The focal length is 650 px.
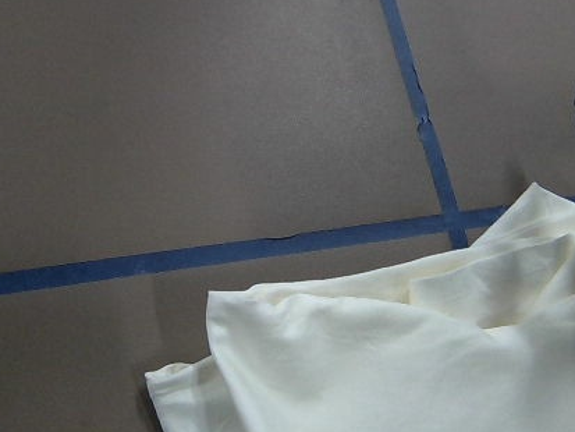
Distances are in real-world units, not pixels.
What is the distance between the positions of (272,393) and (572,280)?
6.49 inches

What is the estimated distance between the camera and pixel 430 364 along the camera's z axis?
0.309 meters

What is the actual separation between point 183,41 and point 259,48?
0.138 feet

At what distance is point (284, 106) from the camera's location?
34.8 cm

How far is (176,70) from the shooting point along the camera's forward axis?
0.340 metres

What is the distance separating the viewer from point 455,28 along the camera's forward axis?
0.390m

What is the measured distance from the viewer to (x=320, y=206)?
0.335 metres

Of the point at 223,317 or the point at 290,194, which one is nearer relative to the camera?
the point at 223,317

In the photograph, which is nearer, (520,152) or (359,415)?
(359,415)

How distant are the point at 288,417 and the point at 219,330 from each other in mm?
49

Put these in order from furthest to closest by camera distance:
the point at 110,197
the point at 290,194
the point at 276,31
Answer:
the point at 276,31, the point at 290,194, the point at 110,197

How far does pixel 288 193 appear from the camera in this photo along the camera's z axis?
33.3 centimetres

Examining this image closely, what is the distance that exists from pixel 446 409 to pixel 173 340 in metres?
0.130

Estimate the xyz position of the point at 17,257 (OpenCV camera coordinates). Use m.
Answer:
(-0.124, 0.019, 0.295)

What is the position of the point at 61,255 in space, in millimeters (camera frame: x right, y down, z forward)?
(-105, 19, 300)

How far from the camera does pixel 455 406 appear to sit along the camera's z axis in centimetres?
30.7

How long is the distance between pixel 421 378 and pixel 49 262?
18.1cm

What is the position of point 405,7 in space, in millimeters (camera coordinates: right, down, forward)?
(71, -125, 386)

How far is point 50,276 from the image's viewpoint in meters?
0.296

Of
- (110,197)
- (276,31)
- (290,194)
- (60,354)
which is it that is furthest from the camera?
(276,31)

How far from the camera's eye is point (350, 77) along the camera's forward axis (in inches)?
14.27

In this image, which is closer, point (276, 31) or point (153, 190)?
point (153, 190)

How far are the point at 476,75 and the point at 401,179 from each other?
0.283 feet
